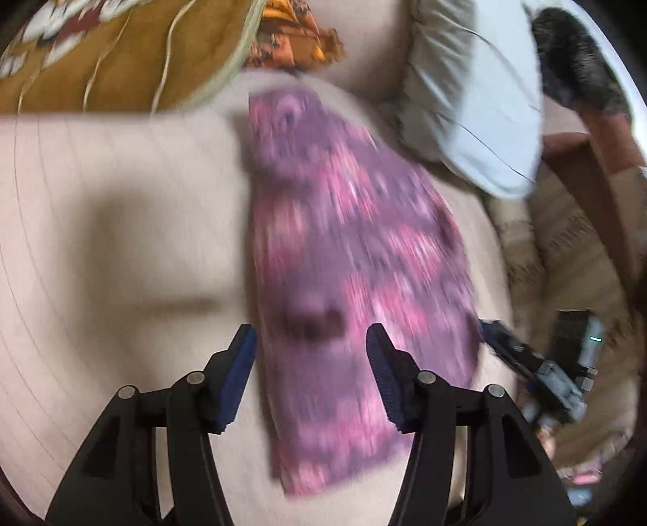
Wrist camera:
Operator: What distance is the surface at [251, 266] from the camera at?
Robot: 19.4 cm
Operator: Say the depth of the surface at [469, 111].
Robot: 23.8 cm
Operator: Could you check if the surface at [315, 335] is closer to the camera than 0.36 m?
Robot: yes
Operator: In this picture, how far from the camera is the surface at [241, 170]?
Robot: 20.2 cm
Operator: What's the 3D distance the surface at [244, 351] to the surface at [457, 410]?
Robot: 8.3 cm
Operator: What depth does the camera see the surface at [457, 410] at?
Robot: 6.1 cm
